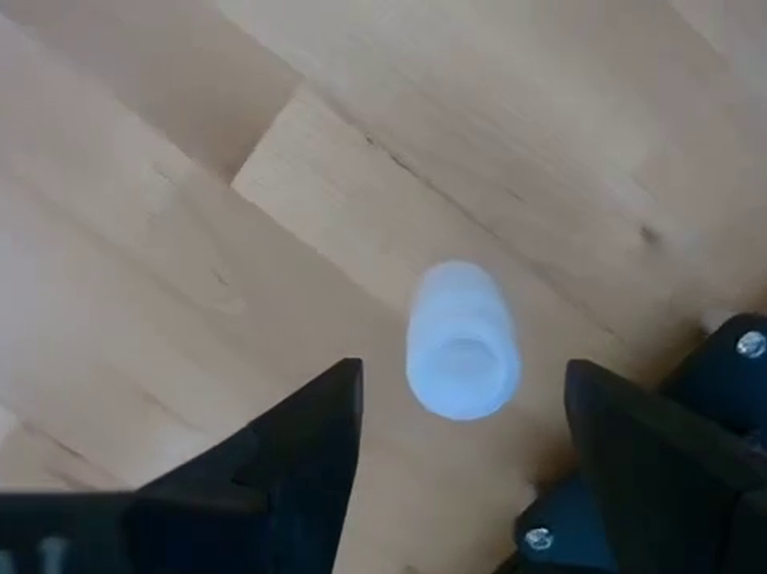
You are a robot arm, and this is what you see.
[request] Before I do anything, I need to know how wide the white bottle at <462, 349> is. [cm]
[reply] 3.1 cm
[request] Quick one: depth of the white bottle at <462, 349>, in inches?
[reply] 5.6 in
